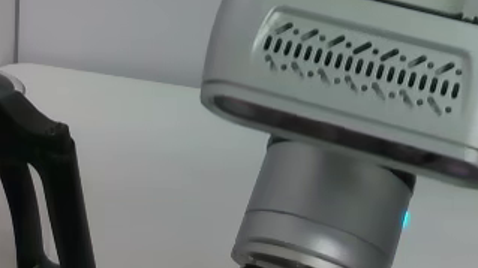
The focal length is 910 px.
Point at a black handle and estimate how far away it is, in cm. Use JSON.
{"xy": [21, 138], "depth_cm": 45.2}
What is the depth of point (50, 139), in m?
0.45
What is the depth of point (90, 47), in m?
0.89
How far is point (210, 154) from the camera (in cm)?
72.4
